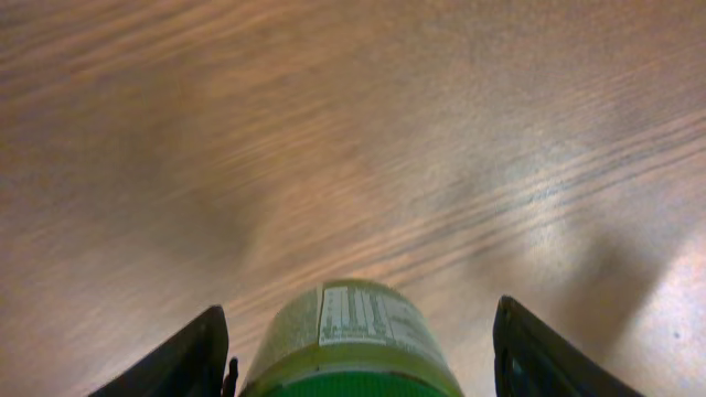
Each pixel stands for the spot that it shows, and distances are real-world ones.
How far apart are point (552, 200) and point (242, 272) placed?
0.193 metres

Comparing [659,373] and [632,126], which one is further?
[659,373]

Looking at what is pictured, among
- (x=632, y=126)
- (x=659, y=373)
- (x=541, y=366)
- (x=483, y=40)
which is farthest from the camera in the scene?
(x=659, y=373)

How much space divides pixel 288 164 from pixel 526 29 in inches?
5.98

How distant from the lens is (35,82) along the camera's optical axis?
0.530ft

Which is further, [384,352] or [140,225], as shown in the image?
[140,225]

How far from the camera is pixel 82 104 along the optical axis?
6.57 inches

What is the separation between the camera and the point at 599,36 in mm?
207

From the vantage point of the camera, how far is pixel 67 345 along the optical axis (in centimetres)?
18.9

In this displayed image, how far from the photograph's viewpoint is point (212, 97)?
17.6 centimetres

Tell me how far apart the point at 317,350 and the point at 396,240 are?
0.139m

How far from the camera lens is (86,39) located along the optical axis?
6.36 inches

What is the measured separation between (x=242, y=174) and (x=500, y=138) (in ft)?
0.484

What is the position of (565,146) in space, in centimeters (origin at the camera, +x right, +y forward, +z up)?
(13.0, 21.8, 3.3)

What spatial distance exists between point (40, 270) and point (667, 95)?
37.3cm

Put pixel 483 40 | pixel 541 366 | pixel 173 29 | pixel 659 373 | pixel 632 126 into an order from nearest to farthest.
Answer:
pixel 541 366
pixel 173 29
pixel 483 40
pixel 632 126
pixel 659 373

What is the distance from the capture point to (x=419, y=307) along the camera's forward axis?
0.224m

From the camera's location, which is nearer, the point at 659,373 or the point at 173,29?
the point at 173,29

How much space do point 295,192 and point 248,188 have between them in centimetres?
2.4

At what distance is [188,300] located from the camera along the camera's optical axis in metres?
0.196

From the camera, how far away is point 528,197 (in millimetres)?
221

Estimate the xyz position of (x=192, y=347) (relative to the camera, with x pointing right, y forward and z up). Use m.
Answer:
(-0.033, 0.073, -0.030)

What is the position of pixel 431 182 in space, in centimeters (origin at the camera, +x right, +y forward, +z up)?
(4.5, 20.7, 1.0)
